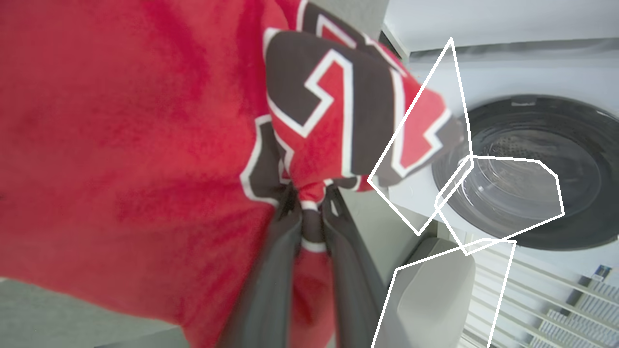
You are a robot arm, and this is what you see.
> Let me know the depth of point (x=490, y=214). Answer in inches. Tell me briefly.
Depth: 28.6 in.
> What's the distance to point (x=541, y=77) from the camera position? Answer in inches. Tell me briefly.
Point (x=541, y=77) sits about 20.9 in away.
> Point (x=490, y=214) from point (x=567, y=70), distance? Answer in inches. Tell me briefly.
About 17.0 in.
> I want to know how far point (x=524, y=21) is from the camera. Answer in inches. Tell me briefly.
I'd estimate 21.6 in.
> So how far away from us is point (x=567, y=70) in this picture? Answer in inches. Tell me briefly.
That's 19.3 in.
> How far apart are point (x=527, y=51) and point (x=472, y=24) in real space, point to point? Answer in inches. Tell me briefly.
It's about 6.2 in.
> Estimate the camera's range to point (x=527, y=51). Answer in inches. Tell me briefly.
The camera is 21.7 in from point (x=527, y=51).
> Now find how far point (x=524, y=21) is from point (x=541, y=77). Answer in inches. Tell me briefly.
Around 5.8 in.
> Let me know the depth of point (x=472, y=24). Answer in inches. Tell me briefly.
The camera is 24.5 in from point (x=472, y=24).
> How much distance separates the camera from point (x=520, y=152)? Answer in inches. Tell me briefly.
Around 24.0 in.
